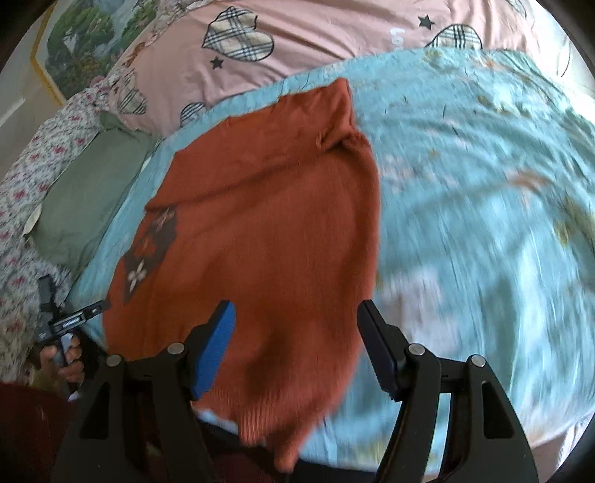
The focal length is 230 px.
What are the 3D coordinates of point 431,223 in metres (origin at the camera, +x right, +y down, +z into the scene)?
(0.108, -0.017, 0.158)

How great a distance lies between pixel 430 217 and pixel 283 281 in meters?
0.132

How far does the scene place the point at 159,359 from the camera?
0.064m

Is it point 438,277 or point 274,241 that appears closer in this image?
point 438,277

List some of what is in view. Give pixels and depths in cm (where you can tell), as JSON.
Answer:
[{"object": "green pillow", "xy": [85, 201]}, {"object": "sweater", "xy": [267, 230], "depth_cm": 23.2}, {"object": "floral cloth", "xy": [22, 185]}]

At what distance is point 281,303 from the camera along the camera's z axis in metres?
0.169

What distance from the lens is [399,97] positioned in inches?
11.30

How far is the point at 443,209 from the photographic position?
0.159 metres

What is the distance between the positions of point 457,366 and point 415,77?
0.460m

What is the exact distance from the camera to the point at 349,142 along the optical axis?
26.4 cm

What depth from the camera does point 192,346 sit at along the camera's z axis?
7.6 centimetres

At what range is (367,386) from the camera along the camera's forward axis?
11.8 centimetres

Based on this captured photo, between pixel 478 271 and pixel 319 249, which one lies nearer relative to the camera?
pixel 478 271

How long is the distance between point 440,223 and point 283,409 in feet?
0.581

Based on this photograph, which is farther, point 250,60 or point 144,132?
point 144,132

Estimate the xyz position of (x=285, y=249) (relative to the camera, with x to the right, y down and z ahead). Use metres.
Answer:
(-0.008, 0.003, 0.204)

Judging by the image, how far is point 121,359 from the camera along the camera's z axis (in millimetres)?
60

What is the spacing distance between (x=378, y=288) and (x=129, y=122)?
3.351 feet
